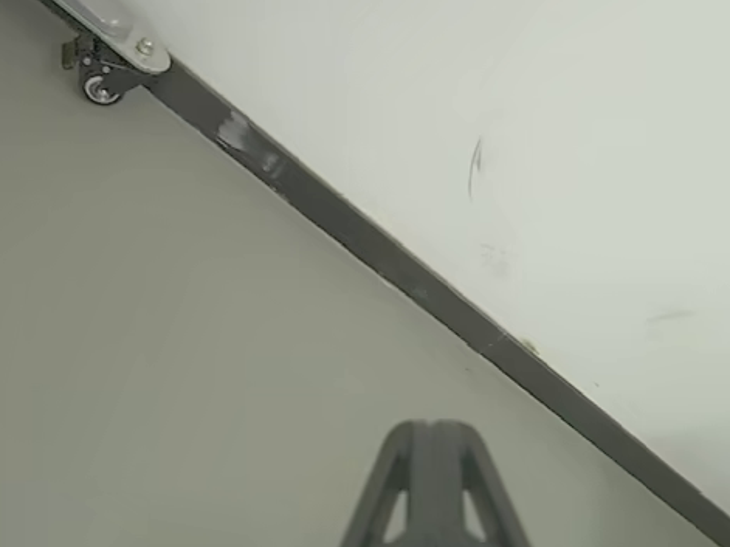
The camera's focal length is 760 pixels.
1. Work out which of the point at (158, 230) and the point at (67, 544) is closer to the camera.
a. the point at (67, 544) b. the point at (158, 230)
a.
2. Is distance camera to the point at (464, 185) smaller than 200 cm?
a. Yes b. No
a.
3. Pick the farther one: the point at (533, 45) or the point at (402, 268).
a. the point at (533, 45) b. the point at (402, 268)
b.
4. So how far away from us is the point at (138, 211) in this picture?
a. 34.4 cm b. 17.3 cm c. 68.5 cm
c.
